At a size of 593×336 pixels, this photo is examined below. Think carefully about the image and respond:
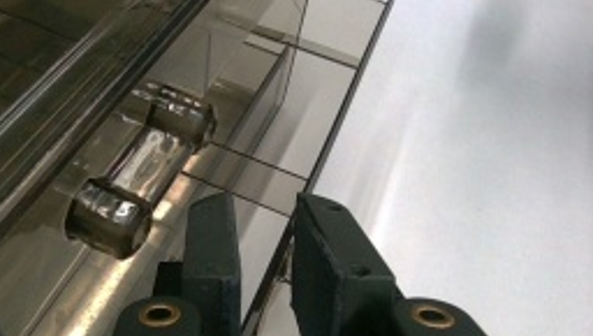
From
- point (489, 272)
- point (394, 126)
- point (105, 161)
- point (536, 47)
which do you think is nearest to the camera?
point (105, 161)

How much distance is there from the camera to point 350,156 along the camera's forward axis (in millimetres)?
222

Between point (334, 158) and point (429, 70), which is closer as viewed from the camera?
point (334, 158)

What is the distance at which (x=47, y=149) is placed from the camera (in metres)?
0.063

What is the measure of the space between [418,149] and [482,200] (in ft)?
0.112

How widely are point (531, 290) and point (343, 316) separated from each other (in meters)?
0.148

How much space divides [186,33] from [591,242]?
196 mm

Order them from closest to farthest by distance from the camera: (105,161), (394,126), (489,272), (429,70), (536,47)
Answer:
(105,161) < (489,272) < (394,126) < (429,70) < (536,47)

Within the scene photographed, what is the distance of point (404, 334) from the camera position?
6.7 centimetres

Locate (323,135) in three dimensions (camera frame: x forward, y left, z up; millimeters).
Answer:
(224, -11, 14)

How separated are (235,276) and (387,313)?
0.023m

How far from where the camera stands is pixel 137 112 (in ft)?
0.273

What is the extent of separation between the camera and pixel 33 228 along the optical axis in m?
0.065

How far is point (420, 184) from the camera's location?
220 mm

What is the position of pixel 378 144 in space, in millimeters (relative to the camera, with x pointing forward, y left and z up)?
(229, -35, 10)

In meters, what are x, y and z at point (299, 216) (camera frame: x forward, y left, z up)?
(0.098, 0.000, -0.009)

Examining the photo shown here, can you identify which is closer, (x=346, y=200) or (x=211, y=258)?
(x=211, y=258)

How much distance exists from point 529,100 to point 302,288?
0.703 feet

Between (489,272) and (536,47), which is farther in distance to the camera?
(536,47)

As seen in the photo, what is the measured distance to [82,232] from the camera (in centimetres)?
7.5

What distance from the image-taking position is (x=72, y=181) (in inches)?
2.81

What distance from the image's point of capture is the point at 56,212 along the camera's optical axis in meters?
0.070

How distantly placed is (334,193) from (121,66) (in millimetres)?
141
